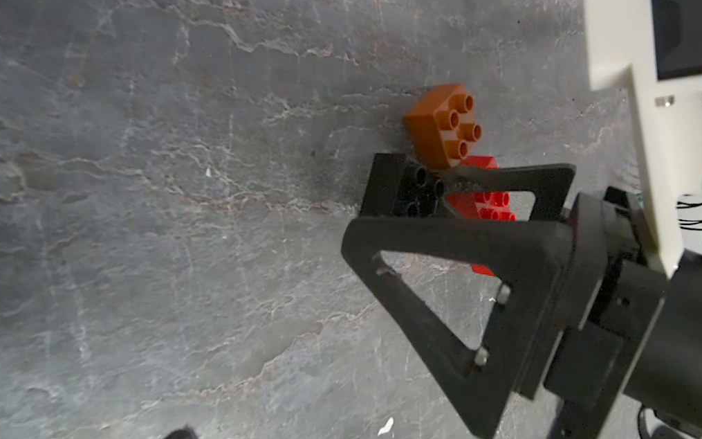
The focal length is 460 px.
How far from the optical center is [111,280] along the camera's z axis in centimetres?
14.8

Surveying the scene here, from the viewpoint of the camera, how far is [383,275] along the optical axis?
0.16 metres

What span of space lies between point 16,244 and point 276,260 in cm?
7.9

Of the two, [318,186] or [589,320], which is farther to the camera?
[318,186]

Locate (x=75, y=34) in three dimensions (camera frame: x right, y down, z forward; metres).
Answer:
(-0.073, -0.047, 0.133)

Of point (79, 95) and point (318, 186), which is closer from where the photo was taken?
point (79, 95)

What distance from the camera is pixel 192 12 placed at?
0.504 feet

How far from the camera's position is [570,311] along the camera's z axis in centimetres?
12.2

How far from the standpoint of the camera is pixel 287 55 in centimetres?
17.9

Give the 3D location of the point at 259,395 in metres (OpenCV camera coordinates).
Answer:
(-0.033, 0.061, 0.188)

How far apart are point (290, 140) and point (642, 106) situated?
0.12 m

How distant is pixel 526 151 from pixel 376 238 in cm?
21.6

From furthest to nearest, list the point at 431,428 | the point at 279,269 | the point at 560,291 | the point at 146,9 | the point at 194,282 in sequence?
the point at 431,428 > the point at 279,269 > the point at 194,282 > the point at 146,9 > the point at 560,291

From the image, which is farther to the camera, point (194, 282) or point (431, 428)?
point (431, 428)

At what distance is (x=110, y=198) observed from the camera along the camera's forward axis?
0.14 m

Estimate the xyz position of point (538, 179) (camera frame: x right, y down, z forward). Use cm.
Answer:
(9.1, -1.8, 21.2)

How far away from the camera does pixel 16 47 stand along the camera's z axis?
12.6cm

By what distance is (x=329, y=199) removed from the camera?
0.20 metres

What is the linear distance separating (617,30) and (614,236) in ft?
0.20

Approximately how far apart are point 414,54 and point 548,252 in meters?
0.14

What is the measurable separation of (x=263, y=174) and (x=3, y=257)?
0.250 ft

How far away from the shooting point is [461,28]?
0.26 metres

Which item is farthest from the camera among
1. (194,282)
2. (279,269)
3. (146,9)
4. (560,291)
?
(279,269)
